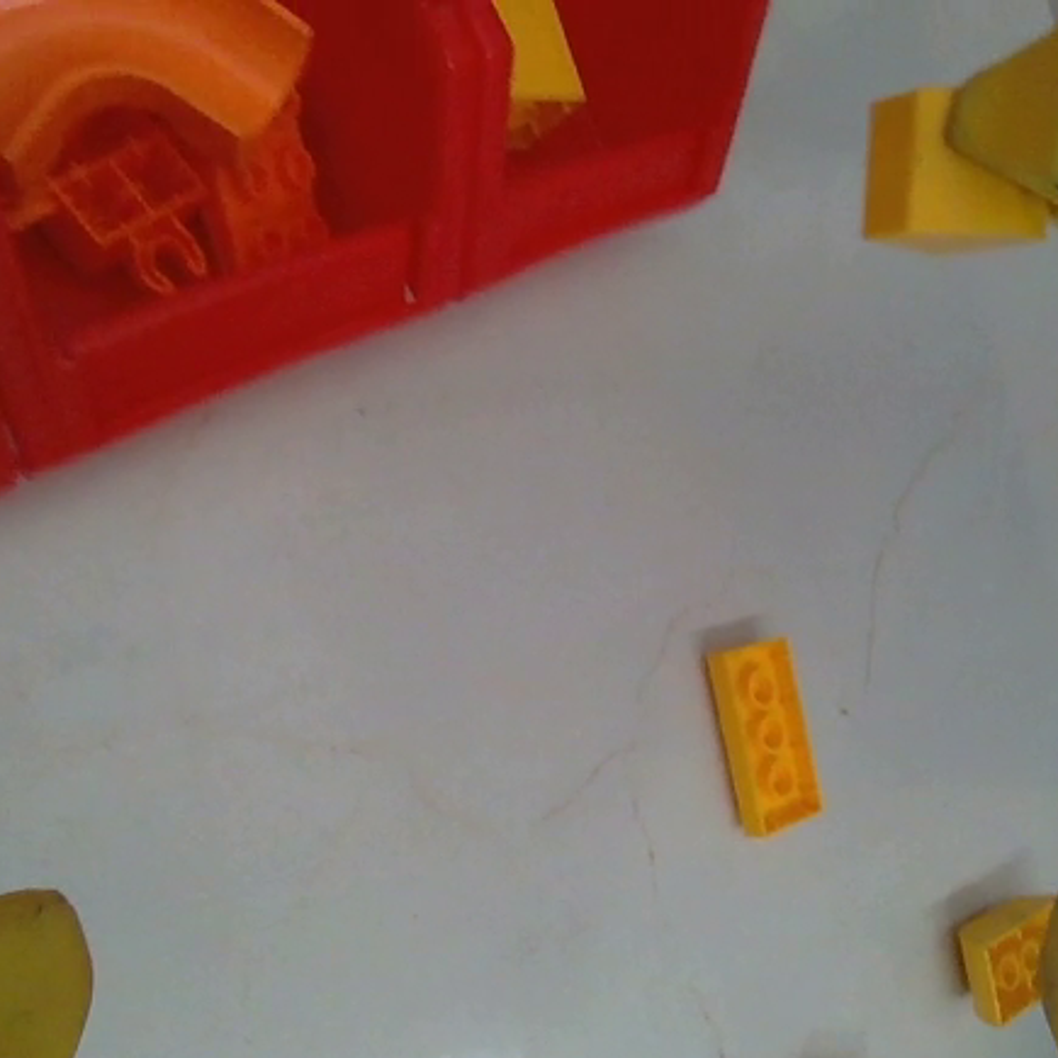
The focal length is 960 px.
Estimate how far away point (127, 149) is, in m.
0.22
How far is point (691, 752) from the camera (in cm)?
32.4
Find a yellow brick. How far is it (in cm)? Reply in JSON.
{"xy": [764, 728], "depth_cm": 32.9}
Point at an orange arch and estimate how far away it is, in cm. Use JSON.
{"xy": [23, 66], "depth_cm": 19.3}
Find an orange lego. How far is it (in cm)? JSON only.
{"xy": [261, 212], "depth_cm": 24.3}
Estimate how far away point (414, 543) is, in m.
0.28
